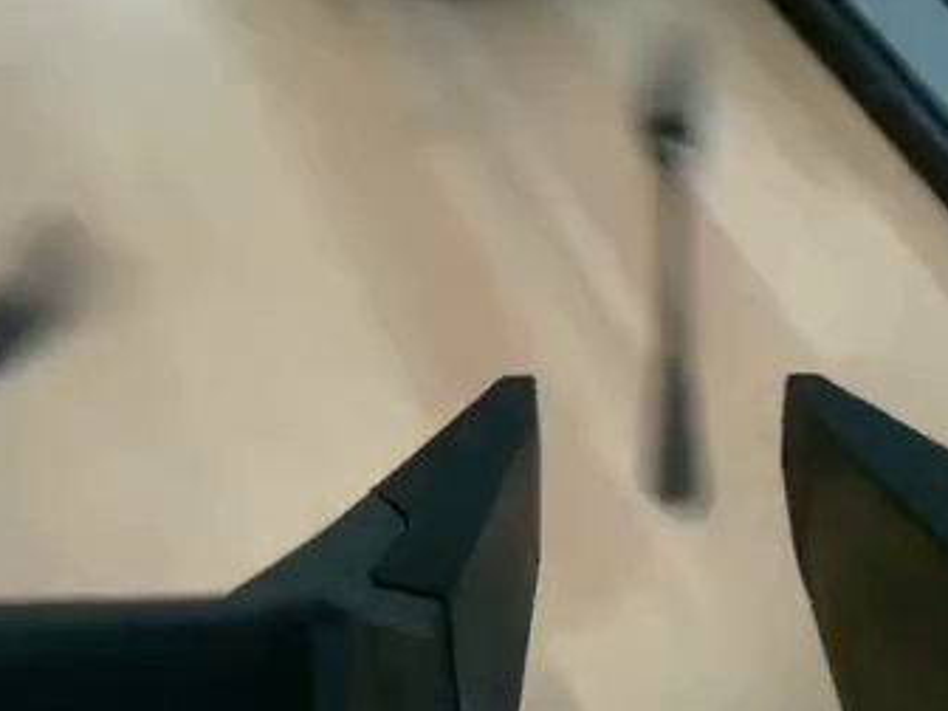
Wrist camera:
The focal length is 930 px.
how far left-right is the dark fork located at <672, 306> relative to the hand
A: 2.8 centimeters left
B: 2.8 centimeters right
=> B
How far forward, along the gripper's axis, is the dark fork located at <672, 306> from the tips of the jaws?
A: 12.2 centimeters
B: 22.5 centimeters
=> B
